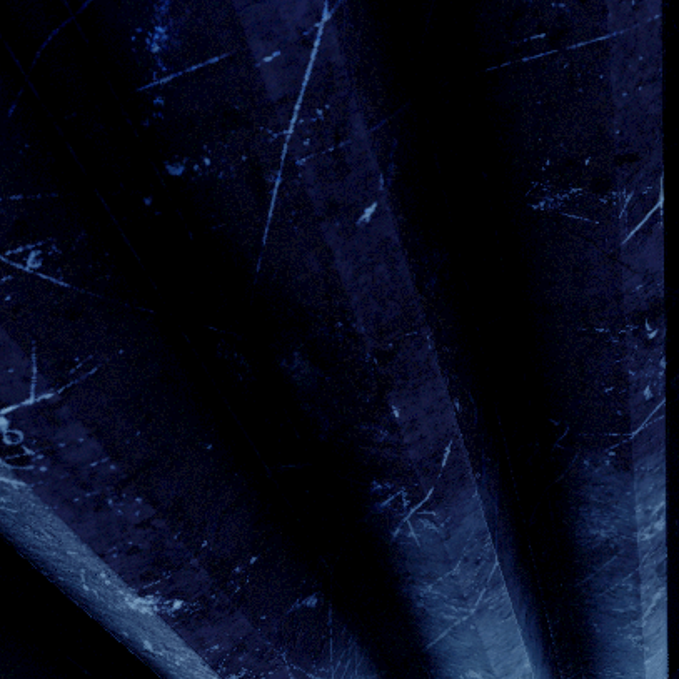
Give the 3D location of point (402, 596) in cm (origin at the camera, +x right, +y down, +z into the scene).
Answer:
(16, 63, 125)

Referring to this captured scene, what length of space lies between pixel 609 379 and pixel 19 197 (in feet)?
3.50

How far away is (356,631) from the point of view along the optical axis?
49.7 inches

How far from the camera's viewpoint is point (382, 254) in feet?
2.59

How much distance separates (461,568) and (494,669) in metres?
0.45

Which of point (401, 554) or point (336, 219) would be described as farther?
point (401, 554)

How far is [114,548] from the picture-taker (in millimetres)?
815

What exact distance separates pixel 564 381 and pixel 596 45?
633 mm

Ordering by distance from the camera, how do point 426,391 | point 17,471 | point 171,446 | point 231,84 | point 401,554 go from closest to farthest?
point 231,84 → point 17,471 → point 171,446 → point 426,391 → point 401,554

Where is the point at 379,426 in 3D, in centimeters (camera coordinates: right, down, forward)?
(7, 16, 93)

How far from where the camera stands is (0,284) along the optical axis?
2.19 ft

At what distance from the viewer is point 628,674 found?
5.62ft

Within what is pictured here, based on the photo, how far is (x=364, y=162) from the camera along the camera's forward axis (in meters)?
0.73

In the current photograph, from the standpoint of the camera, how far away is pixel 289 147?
698 mm

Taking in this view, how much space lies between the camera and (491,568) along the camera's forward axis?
1.15 m

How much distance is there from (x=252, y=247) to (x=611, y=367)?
2.52ft

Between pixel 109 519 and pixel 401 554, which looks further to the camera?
pixel 401 554

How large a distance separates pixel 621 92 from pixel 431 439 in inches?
25.0

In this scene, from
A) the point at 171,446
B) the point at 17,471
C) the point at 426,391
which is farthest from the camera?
the point at 426,391

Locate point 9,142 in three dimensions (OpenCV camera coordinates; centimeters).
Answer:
(-38, -23, 69)

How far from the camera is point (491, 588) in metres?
1.18

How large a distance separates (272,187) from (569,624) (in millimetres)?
1697
